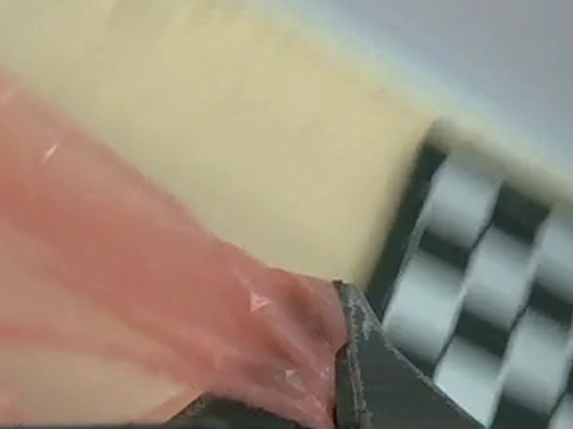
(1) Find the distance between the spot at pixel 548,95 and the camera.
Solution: I'd estimate 49.0 centimetres.
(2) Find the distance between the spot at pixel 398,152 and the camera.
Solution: I'd estimate 47.1 centimetres.
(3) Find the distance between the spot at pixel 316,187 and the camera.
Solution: I'd estimate 44.7 centimetres.
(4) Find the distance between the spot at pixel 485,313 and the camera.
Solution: I'd estimate 42.3 centimetres.
